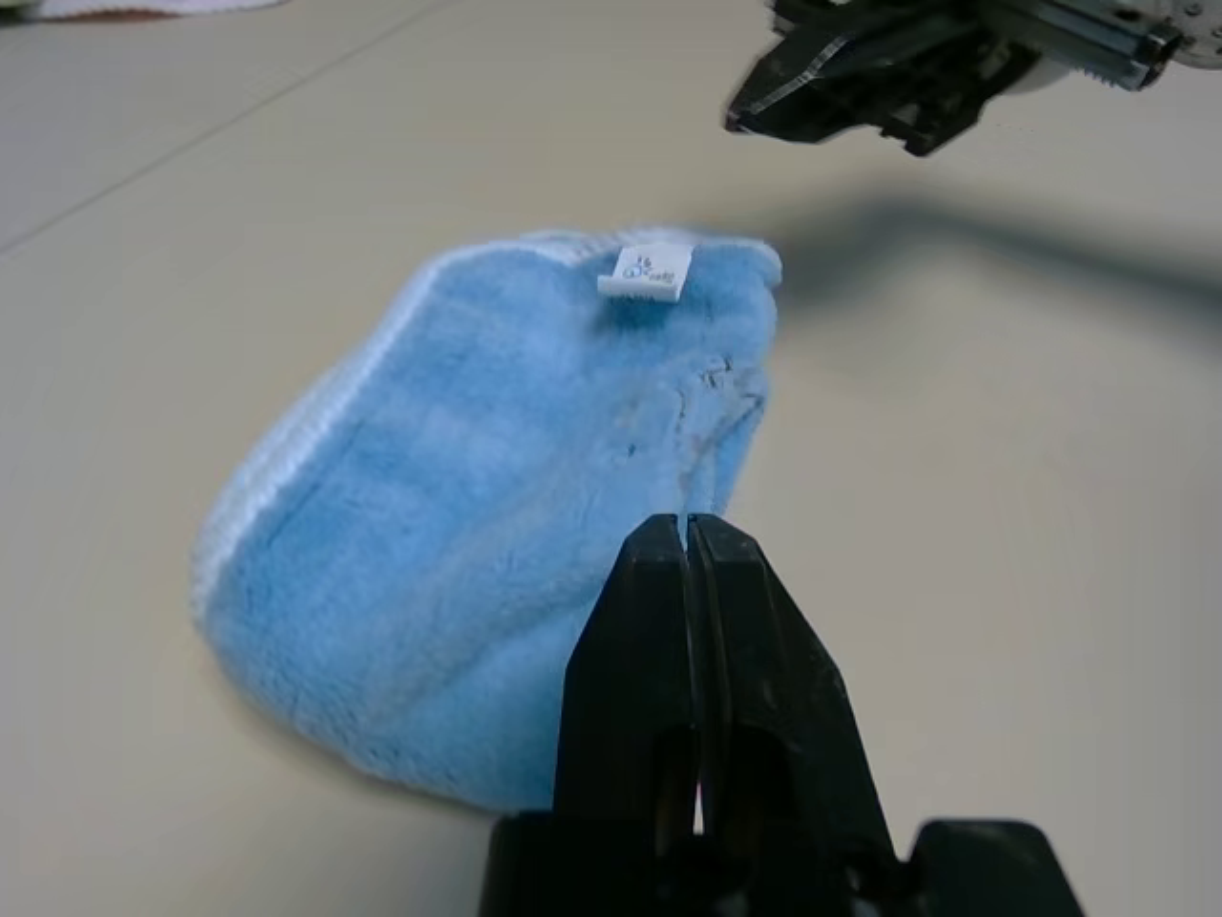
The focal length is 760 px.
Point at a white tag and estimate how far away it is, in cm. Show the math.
Pixel: (652, 272)
Endpoints: (615, 266), (687, 274)
Span in the image = sqrt((687 - 615)^2 + (274 - 266)^2) = 72 px
True span: about 2.4 cm
Distance from the camera = focal length * true span / span in the image = 760 * 2.4 / 72 = 25.3 cm
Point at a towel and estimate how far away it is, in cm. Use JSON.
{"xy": [405, 554], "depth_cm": 17.8}
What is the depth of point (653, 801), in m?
0.073
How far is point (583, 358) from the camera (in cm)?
23.0
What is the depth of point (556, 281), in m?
0.252
